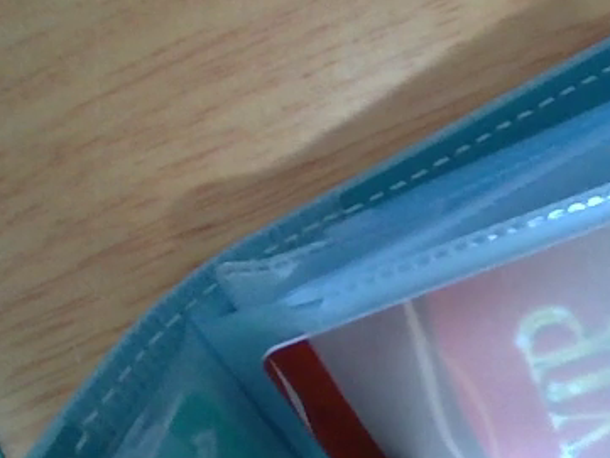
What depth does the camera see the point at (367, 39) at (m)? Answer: 0.077 metres
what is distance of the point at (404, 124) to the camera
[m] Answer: 0.082 metres
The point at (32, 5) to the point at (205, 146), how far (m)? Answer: 0.021 metres
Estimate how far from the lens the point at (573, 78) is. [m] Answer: 0.080 metres
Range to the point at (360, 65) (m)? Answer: 0.078 metres
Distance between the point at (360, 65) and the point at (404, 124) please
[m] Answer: 0.009 metres
